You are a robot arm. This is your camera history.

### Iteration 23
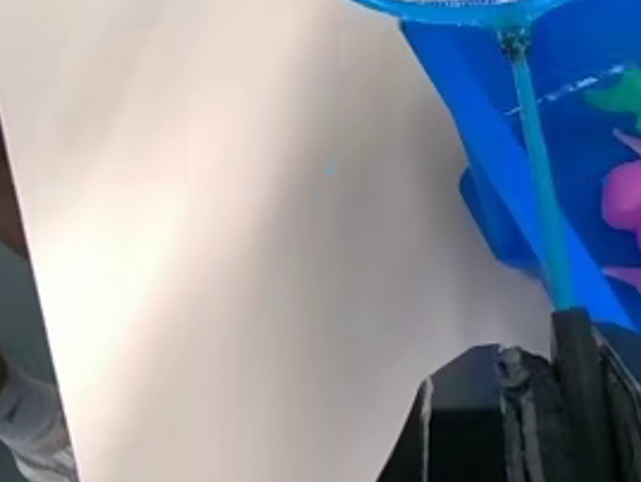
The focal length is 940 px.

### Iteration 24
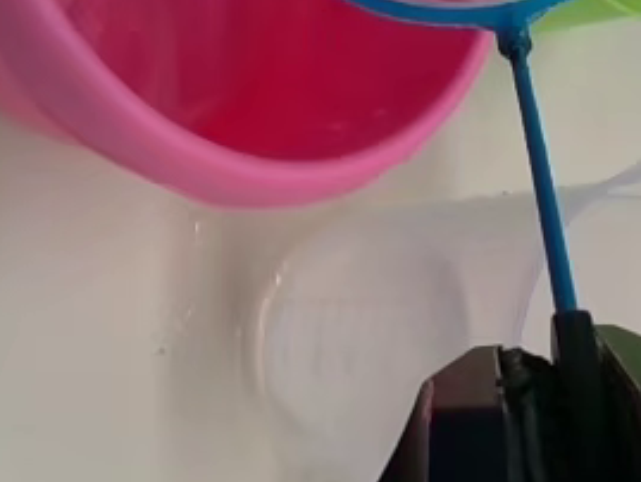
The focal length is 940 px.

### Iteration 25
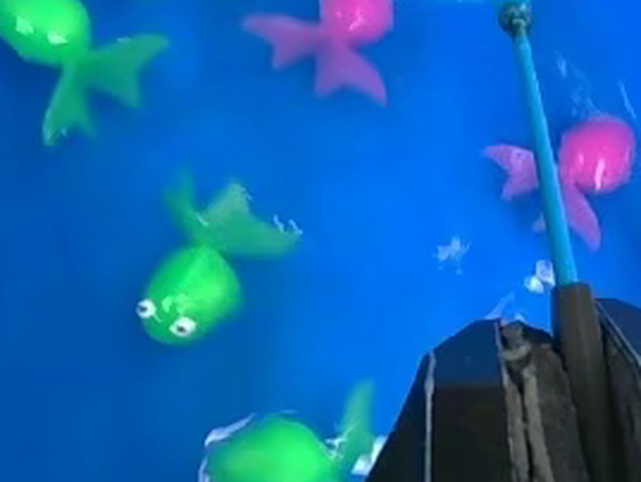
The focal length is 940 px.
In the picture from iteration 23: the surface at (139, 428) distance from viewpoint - 32cm
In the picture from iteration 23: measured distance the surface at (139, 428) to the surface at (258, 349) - 5cm
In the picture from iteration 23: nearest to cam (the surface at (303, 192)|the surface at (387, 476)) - the surface at (387, 476)
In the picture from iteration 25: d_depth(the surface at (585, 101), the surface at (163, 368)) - 5cm
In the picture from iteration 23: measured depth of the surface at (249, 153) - 37cm
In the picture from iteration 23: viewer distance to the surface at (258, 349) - 32cm
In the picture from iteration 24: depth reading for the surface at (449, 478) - 7cm
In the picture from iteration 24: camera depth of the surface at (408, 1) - 17cm
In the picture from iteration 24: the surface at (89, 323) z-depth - 23cm
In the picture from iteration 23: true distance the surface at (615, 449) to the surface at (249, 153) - 31cm
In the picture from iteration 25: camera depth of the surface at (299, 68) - 24cm
